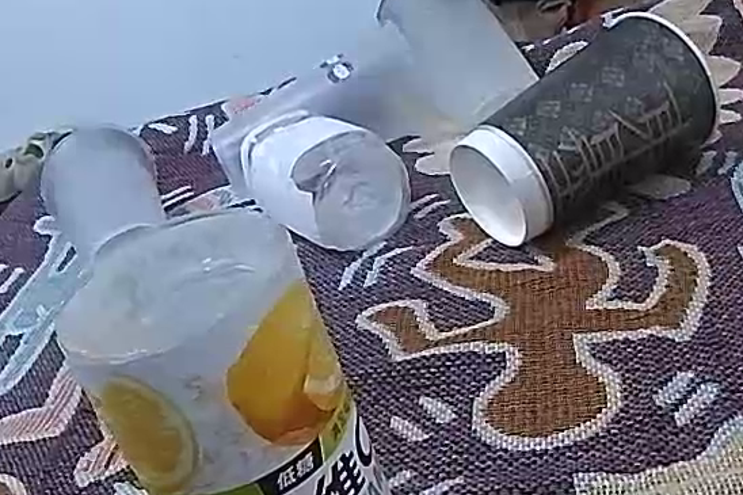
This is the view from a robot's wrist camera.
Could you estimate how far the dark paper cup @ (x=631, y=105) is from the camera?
41.4 centimeters
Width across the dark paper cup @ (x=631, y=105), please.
7.0 centimeters
